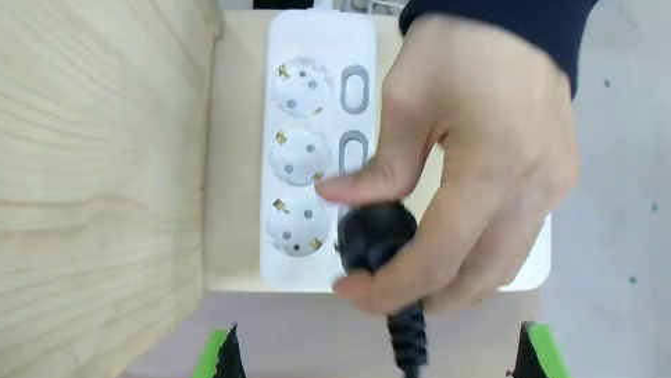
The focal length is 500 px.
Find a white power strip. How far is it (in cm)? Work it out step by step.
Location: (320, 121)
Edge pixels: (313, 290), (325, 10)
Apparent span = sqrt((325 - 313)^2 + (290 - 10)^2) = 280 px
Physical span ≈ 17.8 cm
Distance from the camera = focal length * physical span / apparent span = 500 * 17.8 / 280 = 31.8 cm
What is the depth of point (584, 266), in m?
1.40
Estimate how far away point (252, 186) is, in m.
0.34
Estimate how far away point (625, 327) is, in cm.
140.6
